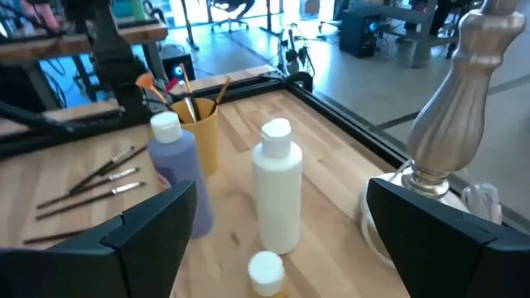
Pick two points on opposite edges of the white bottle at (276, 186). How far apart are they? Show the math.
Physical size ≈ 4.9 cm
Opposite edges: (252, 186), (301, 186)
Size in the image = 301 - 252 = 49 px
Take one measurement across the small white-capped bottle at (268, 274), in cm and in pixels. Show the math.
Physical size ≈ 2.7 cm
Opposite edges: (248, 274), (285, 274)
Size in the image = 285 - 248 = 37 px
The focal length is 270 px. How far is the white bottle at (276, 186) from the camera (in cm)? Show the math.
Distance from the camera = focal length × physical size / size in the image = 270 × 4.9 / 49 = 27.0 cm
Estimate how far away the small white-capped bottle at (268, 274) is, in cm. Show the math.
Distance from the camera = focal length × physical size / size in the image = 270 × 2.7 / 37 = 19.7 cm
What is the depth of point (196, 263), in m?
0.316
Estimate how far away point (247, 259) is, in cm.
31.7
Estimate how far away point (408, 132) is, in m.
1.957
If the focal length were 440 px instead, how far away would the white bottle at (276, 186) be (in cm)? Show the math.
Distance from the camera = focal length × physical size / size in the image = 440 × 4.9 / 49 = 44.0 cm
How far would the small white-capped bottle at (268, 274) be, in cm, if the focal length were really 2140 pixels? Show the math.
Distance from the camera = focal length × physical size / size in the image = 2140 × 2.7 / 37 = 156.2 cm
